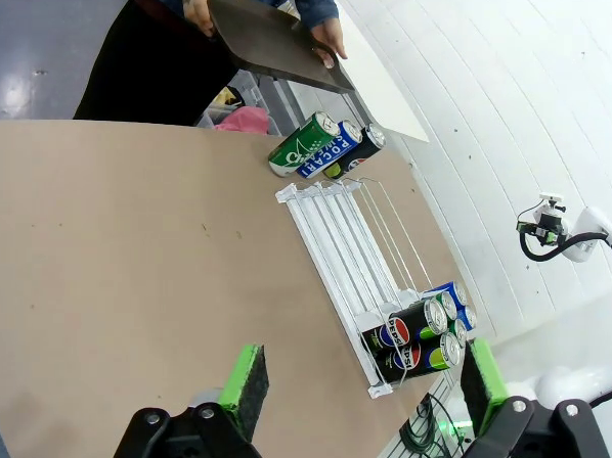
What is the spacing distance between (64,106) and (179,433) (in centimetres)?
173.8

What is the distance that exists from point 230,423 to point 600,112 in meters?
2.026

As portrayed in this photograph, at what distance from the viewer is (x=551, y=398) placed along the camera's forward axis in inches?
28.19

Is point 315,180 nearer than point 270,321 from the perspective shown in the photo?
No

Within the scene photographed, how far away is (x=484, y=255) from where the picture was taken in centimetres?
186.7

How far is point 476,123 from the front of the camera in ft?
5.837

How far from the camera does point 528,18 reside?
4.848 ft

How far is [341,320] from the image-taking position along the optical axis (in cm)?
59.2

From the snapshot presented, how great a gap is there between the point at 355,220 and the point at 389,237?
133 mm

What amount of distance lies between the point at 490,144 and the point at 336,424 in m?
1.729

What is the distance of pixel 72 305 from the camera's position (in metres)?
0.311

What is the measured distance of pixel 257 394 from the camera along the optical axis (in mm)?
126

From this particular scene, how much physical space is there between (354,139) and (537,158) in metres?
1.459

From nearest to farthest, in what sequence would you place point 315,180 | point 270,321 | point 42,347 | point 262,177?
point 42,347 → point 270,321 → point 262,177 → point 315,180

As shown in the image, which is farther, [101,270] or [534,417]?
[101,270]

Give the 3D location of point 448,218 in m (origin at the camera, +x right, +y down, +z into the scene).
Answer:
(0.789, -0.061, 1.953)

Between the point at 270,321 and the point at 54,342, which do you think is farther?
the point at 270,321

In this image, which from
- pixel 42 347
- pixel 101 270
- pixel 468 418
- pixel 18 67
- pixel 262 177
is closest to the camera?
pixel 42 347

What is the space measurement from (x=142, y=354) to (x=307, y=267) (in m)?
0.308

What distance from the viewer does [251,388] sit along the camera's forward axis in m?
0.120

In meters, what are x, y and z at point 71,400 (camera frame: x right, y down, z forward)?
(-0.217, 0.157, 0.268)

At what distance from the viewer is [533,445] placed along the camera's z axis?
8.1 cm

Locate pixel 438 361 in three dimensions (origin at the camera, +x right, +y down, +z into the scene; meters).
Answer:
(0.197, 0.197, 0.505)
